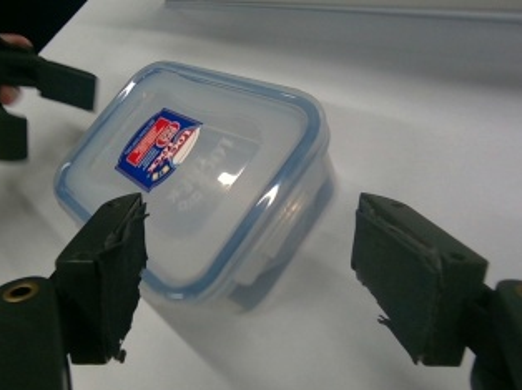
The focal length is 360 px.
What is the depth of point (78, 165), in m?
0.185
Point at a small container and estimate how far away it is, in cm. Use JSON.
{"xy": [205, 138], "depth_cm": 14.8}
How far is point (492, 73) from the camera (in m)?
0.158
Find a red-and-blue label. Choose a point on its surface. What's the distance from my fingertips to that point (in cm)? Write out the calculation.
Where the fingertips would meet: pixel (247, 219), depth ~ 11.2 cm
Red-and-blue label: pixel (157, 150), depth ~ 15.9 cm
Ahead = object depth - fingertip depth = 15.9 - 11.2 = 4.7 cm
Right of the fingertips ~ -3.6 cm
Down from the fingertips ~ -2.8 cm
Straight-line distance = sqrt(ahead**2 + right**2 + down**2) = sqrt(4.7**2 + (-3.6)**2 + (-2.8)**2) = 6.5 cm
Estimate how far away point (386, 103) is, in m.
0.177
